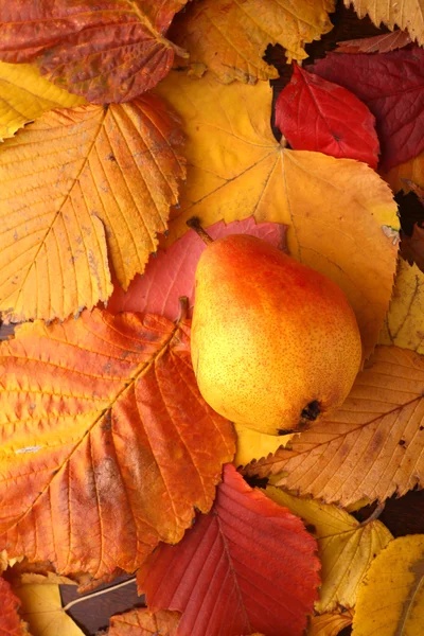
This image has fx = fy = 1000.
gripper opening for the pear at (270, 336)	68 mm
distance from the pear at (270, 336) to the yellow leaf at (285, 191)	89 mm
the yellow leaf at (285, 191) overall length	139 mm
